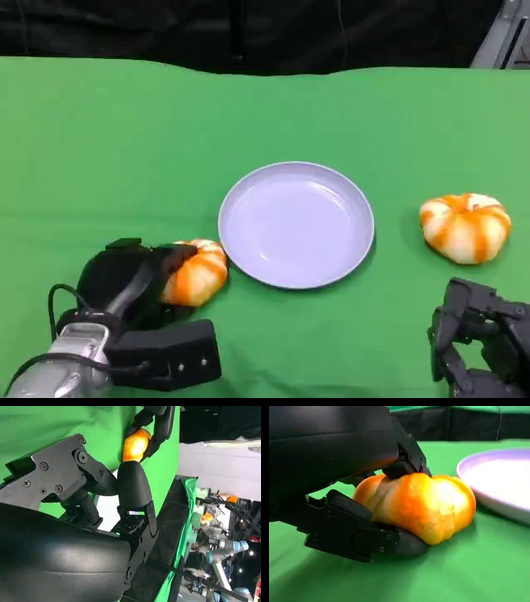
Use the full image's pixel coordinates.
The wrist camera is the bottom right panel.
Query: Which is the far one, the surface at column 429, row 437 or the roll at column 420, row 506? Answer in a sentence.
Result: That's the surface at column 429, row 437.
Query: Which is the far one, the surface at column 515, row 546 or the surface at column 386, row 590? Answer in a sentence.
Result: That's the surface at column 515, row 546.
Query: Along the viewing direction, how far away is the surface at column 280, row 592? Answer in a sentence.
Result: It's roughly 107 mm from the lens.
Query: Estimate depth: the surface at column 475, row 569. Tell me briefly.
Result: 110 mm from the camera.
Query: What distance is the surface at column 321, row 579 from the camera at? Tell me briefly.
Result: Approximately 113 mm.
